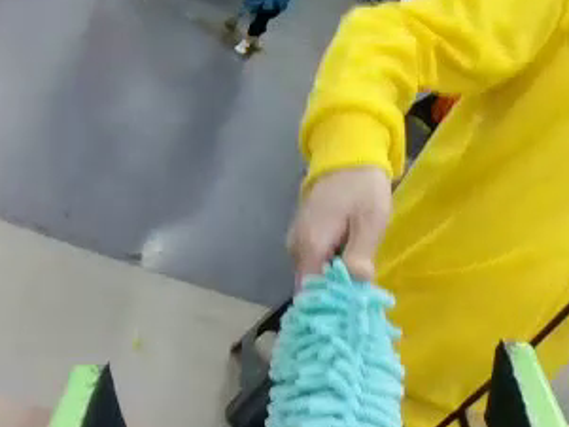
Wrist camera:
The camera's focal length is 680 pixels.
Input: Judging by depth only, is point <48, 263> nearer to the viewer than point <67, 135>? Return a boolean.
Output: True
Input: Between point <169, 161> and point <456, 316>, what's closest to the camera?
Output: point <456, 316>
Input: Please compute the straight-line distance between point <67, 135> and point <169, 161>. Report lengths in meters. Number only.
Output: 0.38
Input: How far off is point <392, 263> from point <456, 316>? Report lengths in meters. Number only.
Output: 0.11
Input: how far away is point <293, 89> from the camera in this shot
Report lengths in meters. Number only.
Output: 3.33
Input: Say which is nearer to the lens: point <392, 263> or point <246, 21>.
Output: point <392, 263>
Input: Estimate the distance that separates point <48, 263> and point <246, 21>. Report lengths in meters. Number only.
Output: 1.90
